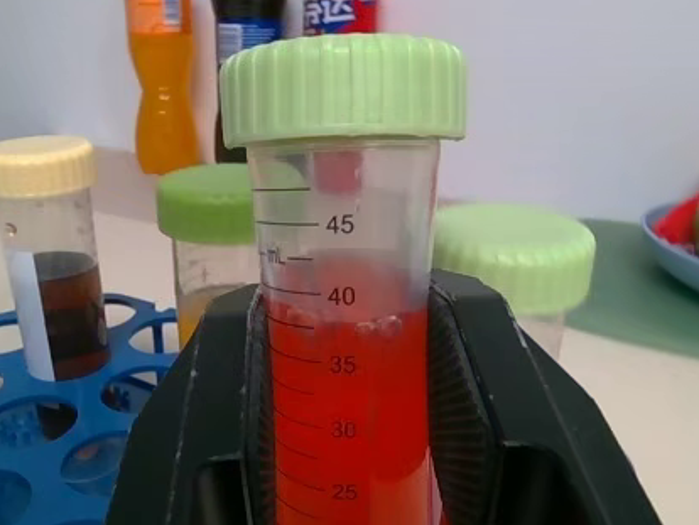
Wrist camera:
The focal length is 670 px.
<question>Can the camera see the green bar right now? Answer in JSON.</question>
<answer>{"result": false}</answer>
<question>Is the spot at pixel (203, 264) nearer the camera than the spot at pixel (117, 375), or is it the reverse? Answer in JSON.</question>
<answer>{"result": "spot at pixel (203, 264)"}</answer>
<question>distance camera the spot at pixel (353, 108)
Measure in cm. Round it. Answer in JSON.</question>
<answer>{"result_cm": 8}</answer>
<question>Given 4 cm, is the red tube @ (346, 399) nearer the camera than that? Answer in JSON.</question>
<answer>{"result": false}</answer>
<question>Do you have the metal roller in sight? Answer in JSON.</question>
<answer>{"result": false}</answer>
